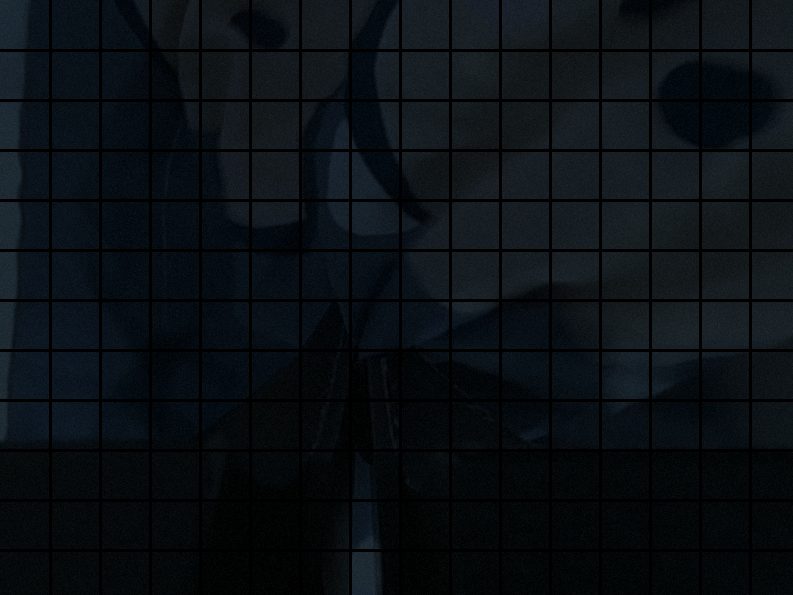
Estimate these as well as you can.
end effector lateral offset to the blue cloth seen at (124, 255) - 5.8 centimeters left
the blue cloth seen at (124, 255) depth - 18.6 centimeters
